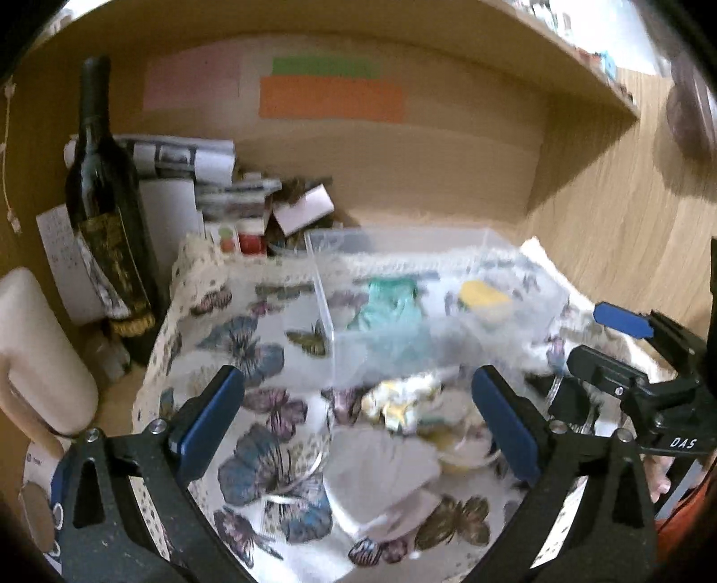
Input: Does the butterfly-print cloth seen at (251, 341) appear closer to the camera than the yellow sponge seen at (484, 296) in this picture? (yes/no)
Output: Yes.
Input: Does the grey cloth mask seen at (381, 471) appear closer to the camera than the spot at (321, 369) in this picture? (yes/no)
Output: Yes.
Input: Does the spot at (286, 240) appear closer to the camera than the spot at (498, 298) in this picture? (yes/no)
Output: No.
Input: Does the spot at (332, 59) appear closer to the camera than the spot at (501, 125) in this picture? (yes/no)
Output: Yes.
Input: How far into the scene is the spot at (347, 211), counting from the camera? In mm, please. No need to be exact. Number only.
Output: 425
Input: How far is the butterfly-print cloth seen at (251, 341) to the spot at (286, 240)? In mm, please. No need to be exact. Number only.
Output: 148
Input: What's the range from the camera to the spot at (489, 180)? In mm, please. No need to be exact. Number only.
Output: 455
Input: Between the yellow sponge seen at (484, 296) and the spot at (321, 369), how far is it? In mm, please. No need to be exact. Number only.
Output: 197
